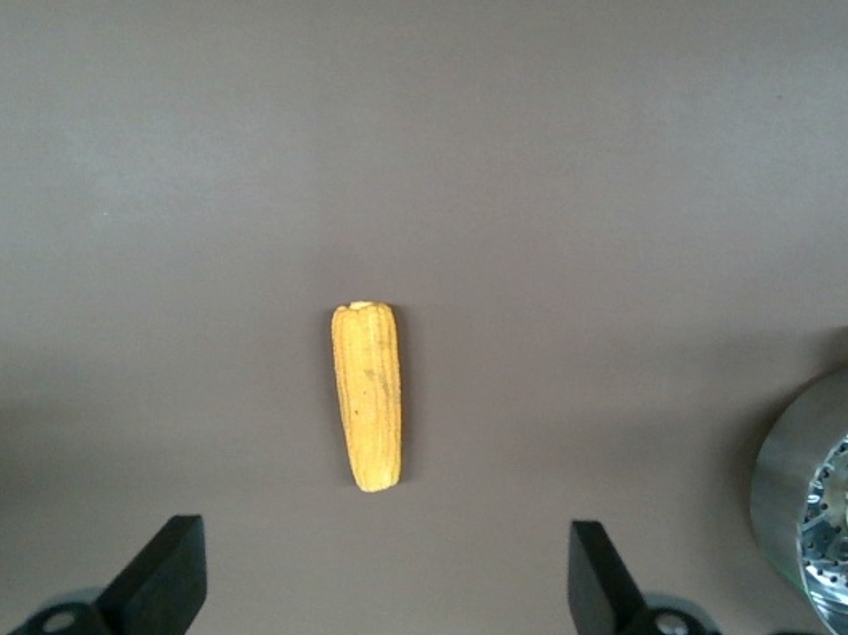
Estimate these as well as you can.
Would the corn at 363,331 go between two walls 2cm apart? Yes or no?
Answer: No
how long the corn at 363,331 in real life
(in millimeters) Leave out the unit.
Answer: 154
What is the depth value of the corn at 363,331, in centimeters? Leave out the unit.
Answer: 48.0
